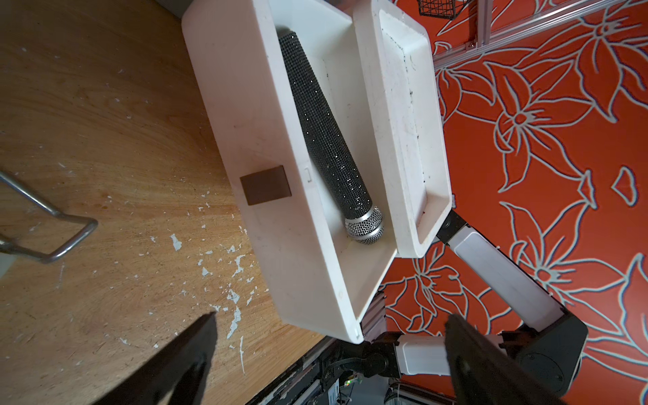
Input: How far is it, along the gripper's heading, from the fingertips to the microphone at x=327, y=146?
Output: 16.4 cm
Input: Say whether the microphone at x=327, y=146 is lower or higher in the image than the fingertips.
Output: Higher
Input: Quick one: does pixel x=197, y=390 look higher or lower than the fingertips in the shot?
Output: Lower
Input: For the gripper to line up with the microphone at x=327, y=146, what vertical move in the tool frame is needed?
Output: Up by 2.6 cm
